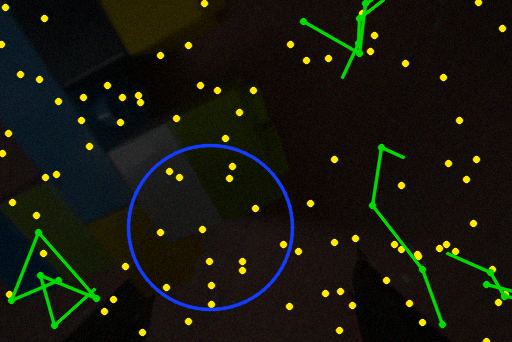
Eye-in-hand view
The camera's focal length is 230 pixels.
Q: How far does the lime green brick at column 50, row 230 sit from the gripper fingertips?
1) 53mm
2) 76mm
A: 2
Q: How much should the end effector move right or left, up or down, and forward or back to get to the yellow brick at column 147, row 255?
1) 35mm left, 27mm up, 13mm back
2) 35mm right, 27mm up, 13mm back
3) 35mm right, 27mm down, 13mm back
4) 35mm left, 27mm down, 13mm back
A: 1
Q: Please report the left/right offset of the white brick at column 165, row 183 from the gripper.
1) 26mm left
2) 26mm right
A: 1
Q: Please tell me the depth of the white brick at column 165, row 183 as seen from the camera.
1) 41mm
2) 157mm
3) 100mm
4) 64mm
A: 4
